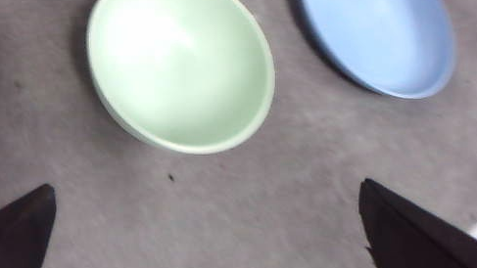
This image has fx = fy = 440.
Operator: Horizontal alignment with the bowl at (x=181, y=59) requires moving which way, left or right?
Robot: Left
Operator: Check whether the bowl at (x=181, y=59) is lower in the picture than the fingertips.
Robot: No
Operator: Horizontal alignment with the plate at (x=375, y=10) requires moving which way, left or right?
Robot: Right
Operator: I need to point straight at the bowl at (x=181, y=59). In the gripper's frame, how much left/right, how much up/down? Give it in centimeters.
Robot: Left by 2.3 cm, down by 3.2 cm
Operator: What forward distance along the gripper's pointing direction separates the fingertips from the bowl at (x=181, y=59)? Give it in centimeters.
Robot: About 23.6 cm
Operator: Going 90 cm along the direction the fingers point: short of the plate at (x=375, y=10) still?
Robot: No
